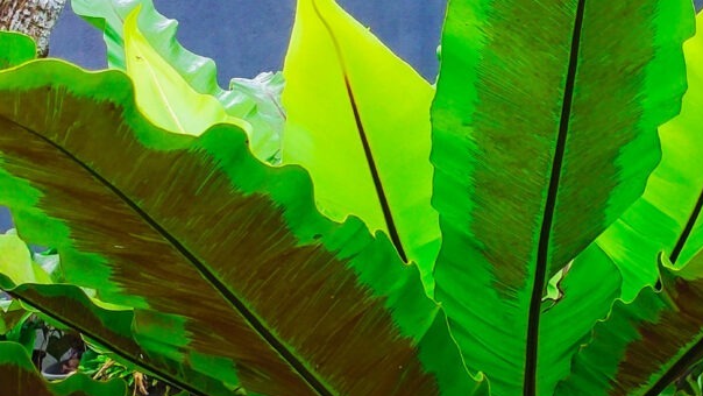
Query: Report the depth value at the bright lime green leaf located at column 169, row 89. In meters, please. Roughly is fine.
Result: 1.51
